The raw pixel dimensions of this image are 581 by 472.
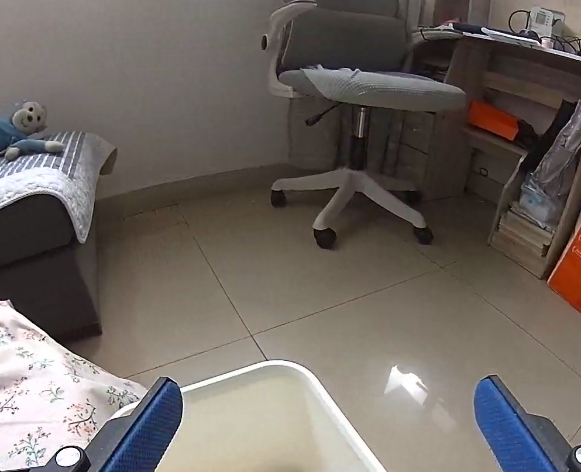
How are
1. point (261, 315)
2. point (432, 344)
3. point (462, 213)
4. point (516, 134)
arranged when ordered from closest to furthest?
1. point (432, 344)
2. point (261, 315)
3. point (516, 134)
4. point (462, 213)

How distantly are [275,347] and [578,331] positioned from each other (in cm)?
81.4

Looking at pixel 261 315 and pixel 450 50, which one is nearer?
pixel 261 315

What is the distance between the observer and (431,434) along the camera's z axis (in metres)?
0.527

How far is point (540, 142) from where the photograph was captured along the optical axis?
878 mm

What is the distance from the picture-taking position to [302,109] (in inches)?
51.48

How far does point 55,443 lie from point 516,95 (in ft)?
5.213

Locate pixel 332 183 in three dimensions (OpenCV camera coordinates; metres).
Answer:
(0.141, -0.181, 1.222)

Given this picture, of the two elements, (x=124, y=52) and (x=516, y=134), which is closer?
(x=124, y=52)

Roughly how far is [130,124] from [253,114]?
0.456 m

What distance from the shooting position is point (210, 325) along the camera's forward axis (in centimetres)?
77.0

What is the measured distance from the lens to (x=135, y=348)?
700 mm

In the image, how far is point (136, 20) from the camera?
0.957m

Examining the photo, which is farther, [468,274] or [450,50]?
[450,50]

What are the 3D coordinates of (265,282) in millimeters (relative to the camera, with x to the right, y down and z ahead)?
(-64, 117, 906)

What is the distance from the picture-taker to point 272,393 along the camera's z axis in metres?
0.355

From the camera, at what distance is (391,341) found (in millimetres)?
734

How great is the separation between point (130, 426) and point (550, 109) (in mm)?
1480

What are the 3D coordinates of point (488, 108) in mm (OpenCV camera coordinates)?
(745, -522, 1193)

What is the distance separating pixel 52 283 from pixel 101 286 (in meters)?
0.281

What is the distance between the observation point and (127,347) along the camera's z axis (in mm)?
701

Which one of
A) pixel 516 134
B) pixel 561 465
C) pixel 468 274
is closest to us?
pixel 561 465

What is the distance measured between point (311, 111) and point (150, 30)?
627mm
